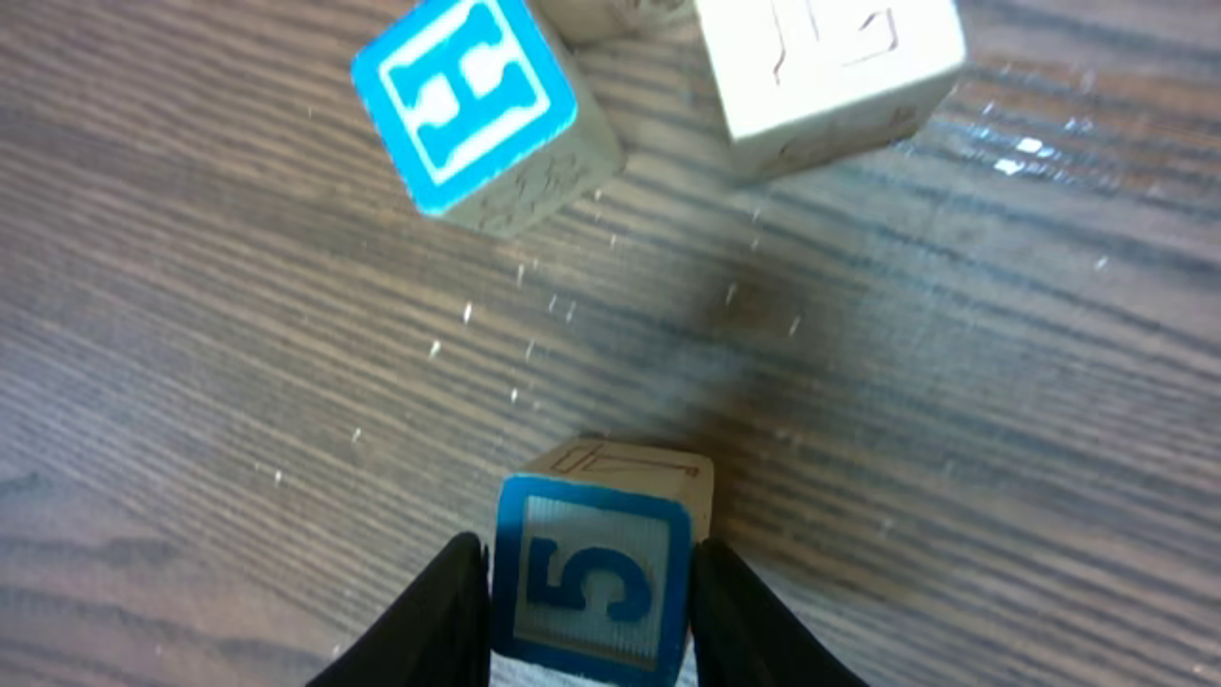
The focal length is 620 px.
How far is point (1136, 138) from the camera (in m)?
0.10
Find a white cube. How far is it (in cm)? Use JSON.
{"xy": [836, 69], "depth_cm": 8.1}
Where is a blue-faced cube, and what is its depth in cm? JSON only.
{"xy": [603, 514], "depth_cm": 8.5}
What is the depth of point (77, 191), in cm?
15.7
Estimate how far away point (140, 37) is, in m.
0.15
